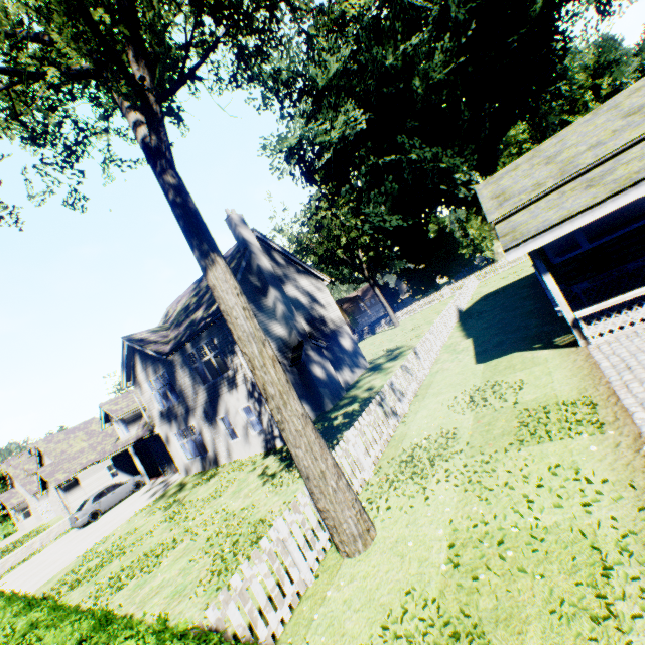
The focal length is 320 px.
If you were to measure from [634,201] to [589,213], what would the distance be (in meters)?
15.7

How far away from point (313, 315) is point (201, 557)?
46.7 ft

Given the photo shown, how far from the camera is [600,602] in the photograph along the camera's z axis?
3404 mm

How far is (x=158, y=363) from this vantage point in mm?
18875

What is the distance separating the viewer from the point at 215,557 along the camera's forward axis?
27.9 feet

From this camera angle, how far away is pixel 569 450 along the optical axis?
565 centimetres

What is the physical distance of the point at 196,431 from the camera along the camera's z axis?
1923cm

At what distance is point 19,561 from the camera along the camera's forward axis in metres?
21.8

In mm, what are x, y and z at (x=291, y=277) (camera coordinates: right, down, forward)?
(-2006, -2927, 21047)

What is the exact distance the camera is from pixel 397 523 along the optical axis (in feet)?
20.3

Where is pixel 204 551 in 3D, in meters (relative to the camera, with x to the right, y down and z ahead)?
(-3.41, 6.60, 9.28)

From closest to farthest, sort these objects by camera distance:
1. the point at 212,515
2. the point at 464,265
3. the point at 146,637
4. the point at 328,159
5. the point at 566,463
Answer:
the point at 146,637
the point at 566,463
the point at 212,515
the point at 328,159
the point at 464,265

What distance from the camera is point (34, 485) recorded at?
3881 centimetres

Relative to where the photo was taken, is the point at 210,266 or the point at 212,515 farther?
the point at 212,515

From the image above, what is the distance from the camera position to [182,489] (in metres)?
17.7

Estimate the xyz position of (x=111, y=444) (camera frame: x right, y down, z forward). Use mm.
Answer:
(-16909, 9807, 25828)

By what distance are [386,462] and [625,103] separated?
54.4 ft

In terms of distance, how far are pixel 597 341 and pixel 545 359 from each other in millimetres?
1301

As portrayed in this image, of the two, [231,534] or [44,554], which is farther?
[44,554]

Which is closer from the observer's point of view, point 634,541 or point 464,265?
point 634,541

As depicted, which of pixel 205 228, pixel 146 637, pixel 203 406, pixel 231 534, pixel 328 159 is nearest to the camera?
pixel 146 637

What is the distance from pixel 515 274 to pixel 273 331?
23340 mm

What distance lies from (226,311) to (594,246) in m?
12.4
